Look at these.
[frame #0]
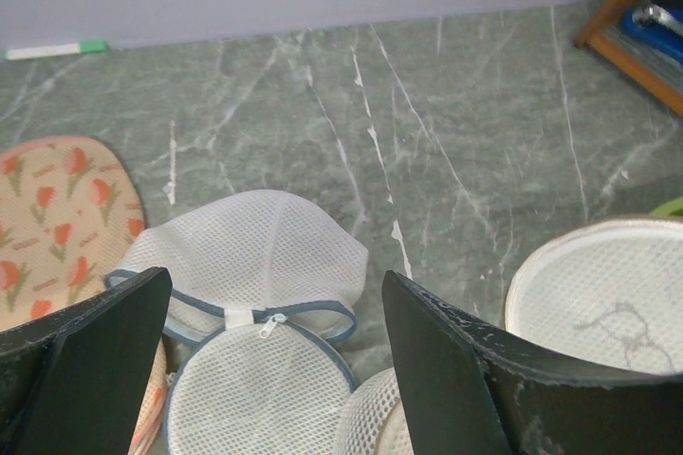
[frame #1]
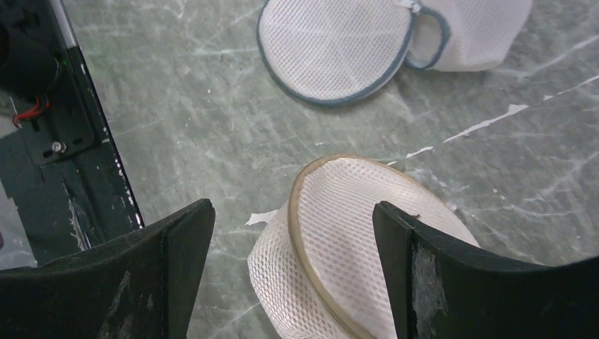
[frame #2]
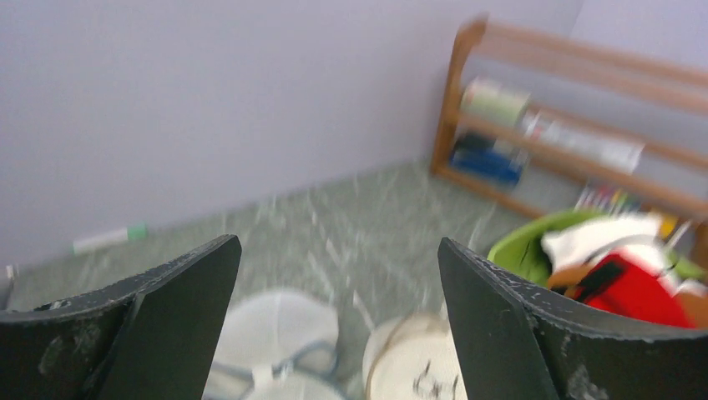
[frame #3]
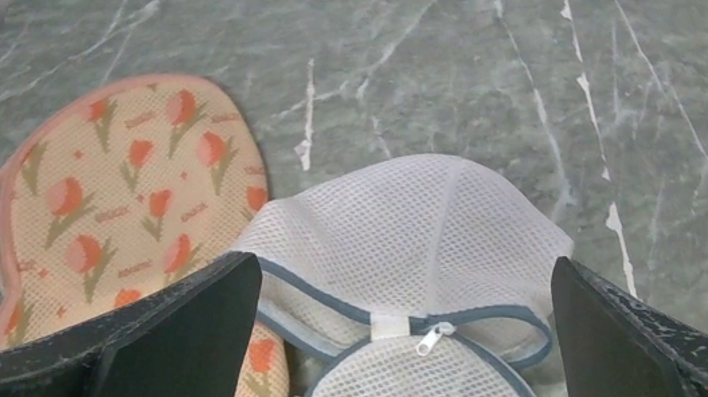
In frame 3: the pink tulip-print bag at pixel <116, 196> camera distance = 0.42 meters
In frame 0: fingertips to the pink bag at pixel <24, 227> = 0.35 meters
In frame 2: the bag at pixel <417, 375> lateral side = right
